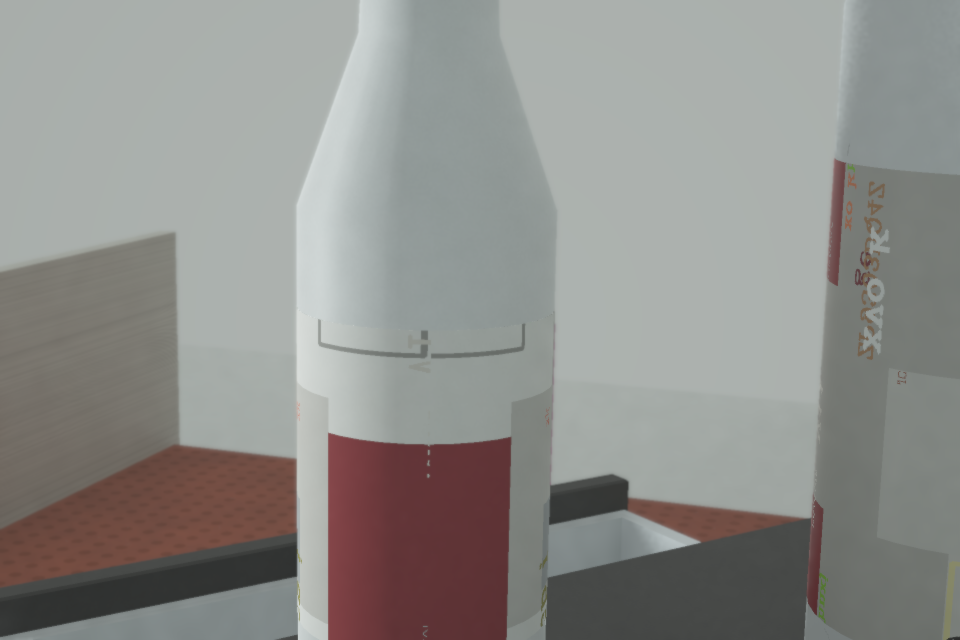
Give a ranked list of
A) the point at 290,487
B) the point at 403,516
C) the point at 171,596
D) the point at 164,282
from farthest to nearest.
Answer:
the point at 164,282, the point at 290,487, the point at 171,596, the point at 403,516

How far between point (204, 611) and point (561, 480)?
360.3 centimetres

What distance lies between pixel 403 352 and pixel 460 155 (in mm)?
44

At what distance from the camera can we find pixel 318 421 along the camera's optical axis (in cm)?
33.5

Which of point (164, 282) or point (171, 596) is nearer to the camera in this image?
point (171, 596)

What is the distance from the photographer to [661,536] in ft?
2.132

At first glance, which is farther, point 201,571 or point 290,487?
point 290,487

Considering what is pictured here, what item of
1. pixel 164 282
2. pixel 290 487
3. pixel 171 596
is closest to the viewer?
pixel 171 596

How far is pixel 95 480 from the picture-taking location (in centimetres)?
164.1

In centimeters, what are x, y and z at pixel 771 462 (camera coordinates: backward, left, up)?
(-434.9, -84.5, -41.3)

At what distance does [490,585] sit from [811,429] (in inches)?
177.98

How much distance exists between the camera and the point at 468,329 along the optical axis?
1.057ft

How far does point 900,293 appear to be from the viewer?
33.0cm

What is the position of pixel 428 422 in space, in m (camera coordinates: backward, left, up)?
(-0.324, 0.011, -0.022)

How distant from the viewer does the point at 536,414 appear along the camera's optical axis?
33.9 centimetres

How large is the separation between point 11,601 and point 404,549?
252 millimetres

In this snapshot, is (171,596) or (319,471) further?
(171,596)

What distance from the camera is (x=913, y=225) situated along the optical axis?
326 millimetres

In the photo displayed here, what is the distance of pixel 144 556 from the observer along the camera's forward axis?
55.73 inches

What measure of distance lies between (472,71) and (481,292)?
0.157 ft

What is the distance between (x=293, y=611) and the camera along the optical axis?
58.3 cm

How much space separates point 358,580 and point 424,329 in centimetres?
6.0

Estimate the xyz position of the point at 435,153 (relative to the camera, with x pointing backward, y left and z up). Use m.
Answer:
(-0.319, 0.009, 0.035)
